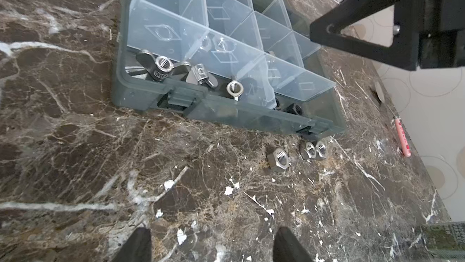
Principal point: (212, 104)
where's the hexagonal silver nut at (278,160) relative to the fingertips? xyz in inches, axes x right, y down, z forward [3.1, 0.3, 7.1]
